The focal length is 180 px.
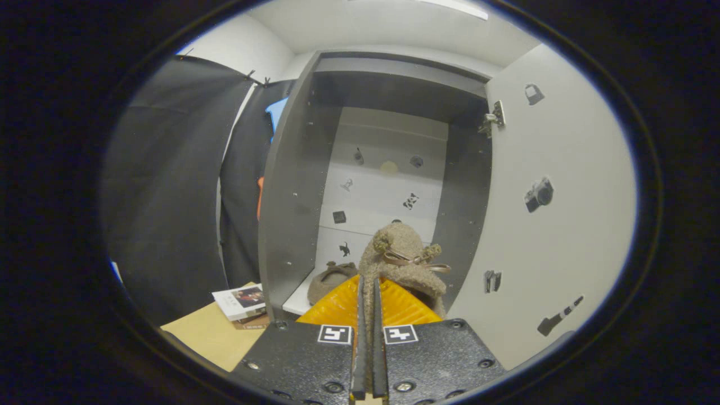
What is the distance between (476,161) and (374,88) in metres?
0.289

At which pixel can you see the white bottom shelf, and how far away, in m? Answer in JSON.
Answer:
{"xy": [298, 300], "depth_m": 0.349}

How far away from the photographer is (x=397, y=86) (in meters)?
0.306

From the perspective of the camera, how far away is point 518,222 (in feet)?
0.565

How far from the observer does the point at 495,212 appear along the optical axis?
22.9cm

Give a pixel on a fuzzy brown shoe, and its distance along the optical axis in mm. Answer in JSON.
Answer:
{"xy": [401, 261], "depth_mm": 146}

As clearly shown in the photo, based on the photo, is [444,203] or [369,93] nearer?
[369,93]

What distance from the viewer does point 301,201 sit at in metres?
0.381

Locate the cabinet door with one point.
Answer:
(556, 224)

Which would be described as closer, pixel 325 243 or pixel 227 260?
pixel 325 243

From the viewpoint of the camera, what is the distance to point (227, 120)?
26.92 inches

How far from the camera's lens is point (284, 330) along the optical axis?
0.201ft

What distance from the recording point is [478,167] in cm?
30.2

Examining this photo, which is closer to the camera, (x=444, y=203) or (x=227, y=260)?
(x=444, y=203)

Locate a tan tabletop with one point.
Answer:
(208, 334)

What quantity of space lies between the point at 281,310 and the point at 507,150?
0.542 meters

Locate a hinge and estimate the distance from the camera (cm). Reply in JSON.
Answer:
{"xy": [495, 119], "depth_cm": 22.2}

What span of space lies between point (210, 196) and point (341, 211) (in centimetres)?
77.7

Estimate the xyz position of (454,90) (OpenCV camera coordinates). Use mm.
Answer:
(172, -269, 255)

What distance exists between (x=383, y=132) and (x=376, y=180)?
17.6cm

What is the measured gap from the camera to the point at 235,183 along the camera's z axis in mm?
776

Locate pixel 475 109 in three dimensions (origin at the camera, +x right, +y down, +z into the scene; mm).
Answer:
(250, -264, 306)

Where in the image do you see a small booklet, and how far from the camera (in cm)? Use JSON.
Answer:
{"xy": [242, 300], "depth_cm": 48.7}
